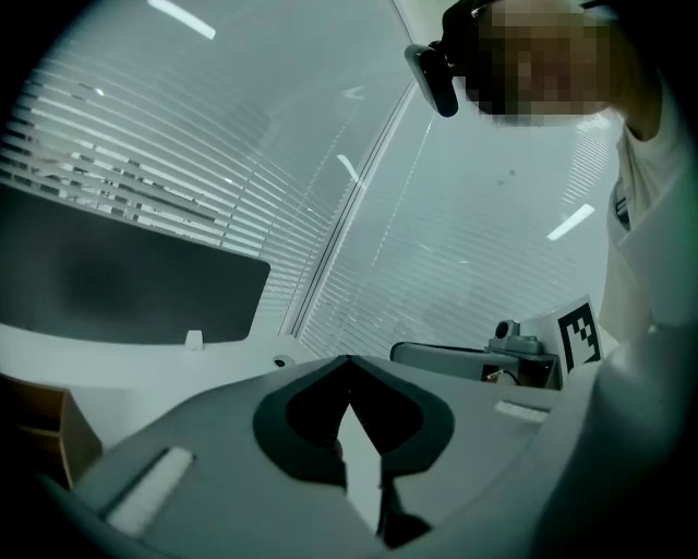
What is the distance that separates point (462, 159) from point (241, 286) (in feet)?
2.49

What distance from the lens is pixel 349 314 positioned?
546 mm

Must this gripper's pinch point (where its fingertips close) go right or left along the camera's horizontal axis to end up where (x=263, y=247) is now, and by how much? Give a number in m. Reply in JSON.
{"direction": "left", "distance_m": 0.234}

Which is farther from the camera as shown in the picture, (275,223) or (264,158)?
(275,223)

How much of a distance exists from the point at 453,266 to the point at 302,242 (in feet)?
1.47

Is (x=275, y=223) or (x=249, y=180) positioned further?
(x=275, y=223)

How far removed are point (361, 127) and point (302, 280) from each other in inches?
22.99

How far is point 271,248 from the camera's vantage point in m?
0.42

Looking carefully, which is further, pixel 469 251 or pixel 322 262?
pixel 322 262

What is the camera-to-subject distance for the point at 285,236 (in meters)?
0.44

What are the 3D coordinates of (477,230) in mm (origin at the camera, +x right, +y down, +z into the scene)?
(357, -127, 388)

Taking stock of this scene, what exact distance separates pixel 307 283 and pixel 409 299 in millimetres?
348

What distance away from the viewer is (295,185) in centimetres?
39.7

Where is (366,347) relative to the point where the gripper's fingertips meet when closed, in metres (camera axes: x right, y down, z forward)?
(0.046, 0.174, 0.387)

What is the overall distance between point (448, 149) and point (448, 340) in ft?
2.07

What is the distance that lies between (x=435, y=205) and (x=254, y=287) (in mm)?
566

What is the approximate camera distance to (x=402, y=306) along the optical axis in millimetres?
466

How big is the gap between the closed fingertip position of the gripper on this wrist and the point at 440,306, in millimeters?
390

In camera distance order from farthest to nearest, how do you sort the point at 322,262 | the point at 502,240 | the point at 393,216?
1. the point at 322,262
2. the point at 393,216
3. the point at 502,240

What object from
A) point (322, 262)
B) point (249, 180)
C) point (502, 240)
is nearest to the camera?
point (249, 180)

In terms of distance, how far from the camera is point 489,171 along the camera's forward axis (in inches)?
14.77

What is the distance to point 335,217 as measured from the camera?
559mm

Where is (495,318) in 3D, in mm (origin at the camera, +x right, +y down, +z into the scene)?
(378, 110, 339)

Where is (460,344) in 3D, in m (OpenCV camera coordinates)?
(0.295, 0.182, 0.372)

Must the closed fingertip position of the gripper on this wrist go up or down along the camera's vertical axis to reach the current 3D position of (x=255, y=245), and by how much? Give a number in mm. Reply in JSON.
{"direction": "up", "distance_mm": 131}

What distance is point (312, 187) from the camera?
442 millimetres

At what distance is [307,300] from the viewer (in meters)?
0.60
